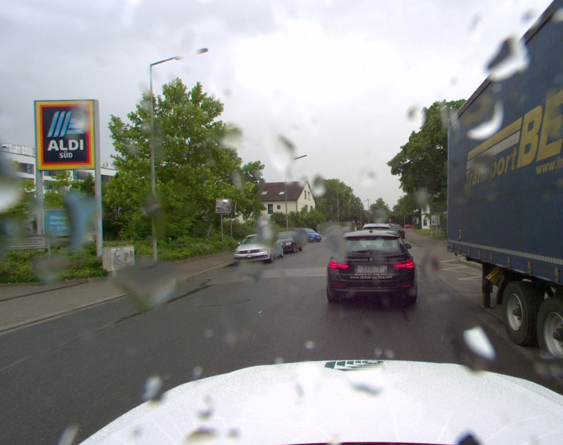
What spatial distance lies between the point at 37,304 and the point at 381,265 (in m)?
8.05

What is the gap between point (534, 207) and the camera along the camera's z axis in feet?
11.3

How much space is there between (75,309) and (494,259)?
8.59 meters

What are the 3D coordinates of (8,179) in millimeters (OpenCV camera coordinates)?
(-22647, -3623, 35828)

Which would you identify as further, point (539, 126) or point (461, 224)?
point (461, 224)

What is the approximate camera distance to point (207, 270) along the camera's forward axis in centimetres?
1533

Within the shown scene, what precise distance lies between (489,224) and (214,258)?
1715cm

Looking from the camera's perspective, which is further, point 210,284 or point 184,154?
point 184,154

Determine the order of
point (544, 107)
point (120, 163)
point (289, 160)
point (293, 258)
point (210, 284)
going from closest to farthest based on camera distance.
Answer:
point (544, 107) → point (210, 284) → point (293, 258) → point (120, 163) → point (289, 160)

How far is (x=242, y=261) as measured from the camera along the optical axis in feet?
55.6

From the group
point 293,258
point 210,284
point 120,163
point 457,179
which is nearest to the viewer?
point 457,179

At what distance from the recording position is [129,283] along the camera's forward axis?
483 inches

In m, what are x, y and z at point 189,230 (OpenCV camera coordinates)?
(-5.35, 0.50, 23.60)

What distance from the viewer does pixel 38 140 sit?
48.5ft

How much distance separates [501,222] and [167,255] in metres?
15.2

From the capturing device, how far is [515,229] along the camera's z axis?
12.8 ft

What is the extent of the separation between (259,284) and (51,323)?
4385 millimetres

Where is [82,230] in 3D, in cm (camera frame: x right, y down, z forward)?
(-693, 31, 1453)

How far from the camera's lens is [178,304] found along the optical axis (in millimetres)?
8218

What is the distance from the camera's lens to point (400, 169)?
31622 mm

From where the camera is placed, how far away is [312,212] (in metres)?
59.3

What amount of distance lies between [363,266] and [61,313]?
20.9 ft

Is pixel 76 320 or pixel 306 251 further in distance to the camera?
pixel 306 251
